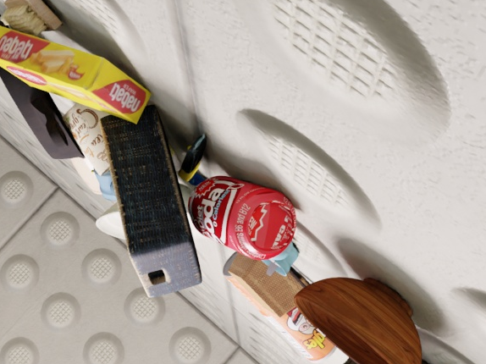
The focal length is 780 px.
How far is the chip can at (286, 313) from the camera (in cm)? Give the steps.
Opposite edges: (232, 254), (333, 350)
Real size across the line of sight: about 21.2 cm
Apparent size = sqrt((333 - 232)^2 + (350 - 254)^2) = 139 px
Distance from the camera = focal length * real size / apparent size = 780 * 21.2 / 139 = 119.0 cm
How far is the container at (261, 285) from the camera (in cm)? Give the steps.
Opposite edges: (234, 254), (296, 307)
Real size across the line of sight: about 11.4 cm
Apparent size = sqrt((296 - 234)^2 + (307 - 254)^2) = 82 px
Distance from the camera = focal length * real size / apparent size = 780 * 11.4 / 82 = 108.4 cm
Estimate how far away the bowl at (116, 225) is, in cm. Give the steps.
Opposite edges: (104, 233), (186, 184)
Real size across the line of sight: about 13.5 cm
Apparent size = sqrt((186 - 104)^2 + (233 - 184)^2) = 96 px
Distance from the camera = focal length * real size / apparent size = 780 * 13.5 / 96 = 109.7 cm
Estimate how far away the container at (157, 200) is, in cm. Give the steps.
Opposite edges: (124, 119), (168, 294)
Real size across the line of sight: about 21.3 cm
Apparent size = sqrt((168 - 124)^2 + (294 - 119)^2) = 180 px
Distance from the camera = focal length * real size / apparent size = 780 * 21.3 / 180 = 92.3 cm
